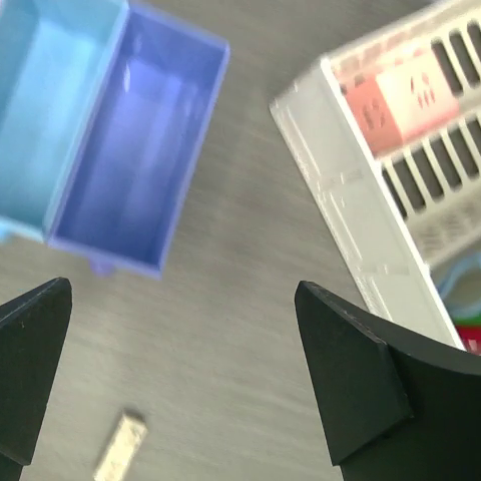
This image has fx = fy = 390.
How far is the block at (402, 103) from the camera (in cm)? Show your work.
Real size ≈ 5.7 cm
Edges: (386, 70), (419, 135)
Size in pixels = √((419 - 386)² + (135 - 70)²) = 73 px
Depth = focal length × real size / size in pixels = 390 × 5.7 / 73 = 30.5 cm
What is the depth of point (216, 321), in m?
0.34
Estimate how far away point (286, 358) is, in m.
0.35
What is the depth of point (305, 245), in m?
0.35
